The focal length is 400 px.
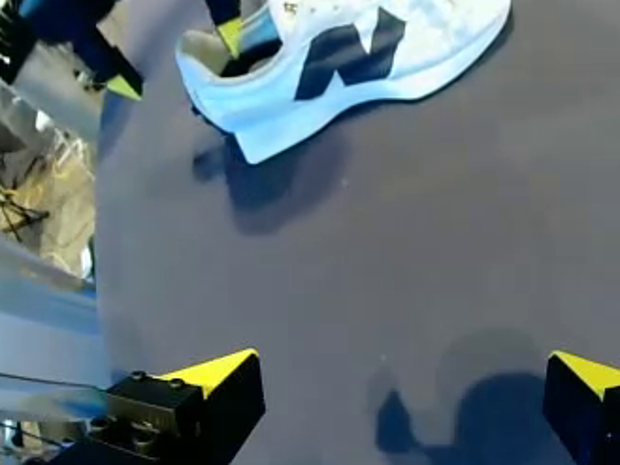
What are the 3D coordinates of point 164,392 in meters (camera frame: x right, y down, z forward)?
(-0.034, 0.036, 0.081)

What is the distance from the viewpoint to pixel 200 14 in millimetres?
506

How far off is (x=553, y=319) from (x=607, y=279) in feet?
0.156

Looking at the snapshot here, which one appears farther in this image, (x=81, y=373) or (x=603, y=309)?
(x=81, y=373)

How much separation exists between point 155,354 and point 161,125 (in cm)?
25.9

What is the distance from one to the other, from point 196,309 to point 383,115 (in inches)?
9.06

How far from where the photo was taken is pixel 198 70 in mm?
270

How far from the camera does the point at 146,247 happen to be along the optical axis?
1.266 feet

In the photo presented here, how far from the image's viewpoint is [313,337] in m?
0.282

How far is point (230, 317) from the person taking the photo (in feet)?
1.040

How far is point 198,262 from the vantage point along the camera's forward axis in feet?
1.145

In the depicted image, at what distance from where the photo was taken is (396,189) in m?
0.291

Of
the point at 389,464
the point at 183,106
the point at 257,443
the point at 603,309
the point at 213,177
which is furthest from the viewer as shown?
the point at 183,106

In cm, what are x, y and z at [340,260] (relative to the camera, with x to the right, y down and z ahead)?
(2.2, 2.1, 29.2)

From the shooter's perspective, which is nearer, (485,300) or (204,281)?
(485,300)

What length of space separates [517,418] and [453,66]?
10.62 inches

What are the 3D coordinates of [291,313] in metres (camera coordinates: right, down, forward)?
(-0.016, 0.061, 0.296)

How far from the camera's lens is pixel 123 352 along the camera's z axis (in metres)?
0.360

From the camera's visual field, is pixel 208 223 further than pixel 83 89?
No

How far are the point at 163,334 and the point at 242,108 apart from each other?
211mm

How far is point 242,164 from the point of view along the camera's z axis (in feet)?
1.191

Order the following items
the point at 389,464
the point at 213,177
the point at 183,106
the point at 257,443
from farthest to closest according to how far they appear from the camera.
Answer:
the point at 183,106 → the point at 213,177 → the point at 257,443 → the point at 389,464
